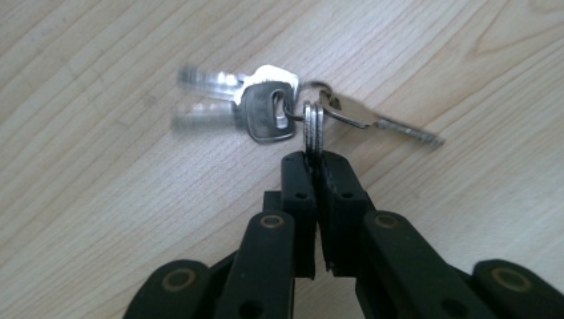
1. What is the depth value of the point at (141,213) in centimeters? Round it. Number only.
12
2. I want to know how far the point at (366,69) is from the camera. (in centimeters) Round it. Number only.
12
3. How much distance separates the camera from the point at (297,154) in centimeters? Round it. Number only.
11
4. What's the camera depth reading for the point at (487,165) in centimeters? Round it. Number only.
11
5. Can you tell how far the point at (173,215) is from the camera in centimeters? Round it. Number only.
12
